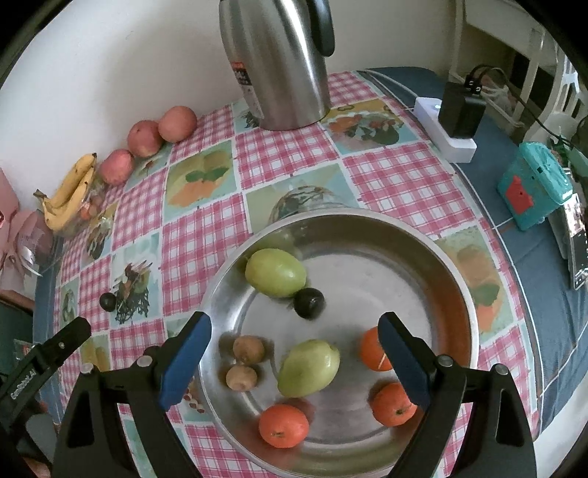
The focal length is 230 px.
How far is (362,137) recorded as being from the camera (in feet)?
0.846

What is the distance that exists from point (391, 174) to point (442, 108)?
12.3 centimetres

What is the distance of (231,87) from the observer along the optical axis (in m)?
0.339

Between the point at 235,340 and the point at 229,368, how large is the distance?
2.8 centimetres

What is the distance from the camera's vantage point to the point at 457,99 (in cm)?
15.5

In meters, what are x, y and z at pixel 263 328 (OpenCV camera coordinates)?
(-0.027, 0.069, 0.198)

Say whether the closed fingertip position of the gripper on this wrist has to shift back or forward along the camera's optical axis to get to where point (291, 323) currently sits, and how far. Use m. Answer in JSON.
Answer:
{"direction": "forward", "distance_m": 0.066}

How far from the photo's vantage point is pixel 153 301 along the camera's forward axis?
23.3 centimetres

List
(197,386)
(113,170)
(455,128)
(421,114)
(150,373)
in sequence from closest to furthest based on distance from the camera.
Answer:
(150,373) → (197,386) → (455,128) → (421,114) → (113,170)

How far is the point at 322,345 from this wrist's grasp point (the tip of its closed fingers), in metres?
0.044

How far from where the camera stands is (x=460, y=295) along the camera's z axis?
14.2 cm

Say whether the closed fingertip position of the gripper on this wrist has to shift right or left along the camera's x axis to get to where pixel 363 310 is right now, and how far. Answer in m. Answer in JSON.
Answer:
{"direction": "right", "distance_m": 0.061}

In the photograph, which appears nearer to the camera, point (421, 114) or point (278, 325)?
point (278, 325)

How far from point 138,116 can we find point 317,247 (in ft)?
1.478

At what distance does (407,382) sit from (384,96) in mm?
394

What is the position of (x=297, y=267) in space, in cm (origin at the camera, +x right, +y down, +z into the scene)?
(0.4, 1.2, 18.4)

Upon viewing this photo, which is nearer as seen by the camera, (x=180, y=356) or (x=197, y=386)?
(x=180, y=356)

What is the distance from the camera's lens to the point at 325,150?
26.0cm

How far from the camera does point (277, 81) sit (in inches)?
8.80

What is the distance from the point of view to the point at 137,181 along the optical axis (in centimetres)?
33.5

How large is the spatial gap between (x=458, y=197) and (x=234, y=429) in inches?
12.83

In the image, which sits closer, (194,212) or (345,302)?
(345,302)

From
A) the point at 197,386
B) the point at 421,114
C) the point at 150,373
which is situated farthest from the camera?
the point at 421,114

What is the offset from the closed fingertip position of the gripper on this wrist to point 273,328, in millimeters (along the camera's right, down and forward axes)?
(-19, 32, 67)

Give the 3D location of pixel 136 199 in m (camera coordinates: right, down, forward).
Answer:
(-0.268, -0.091, 0.310)

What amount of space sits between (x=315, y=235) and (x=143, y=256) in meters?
0.236

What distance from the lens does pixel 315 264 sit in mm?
208
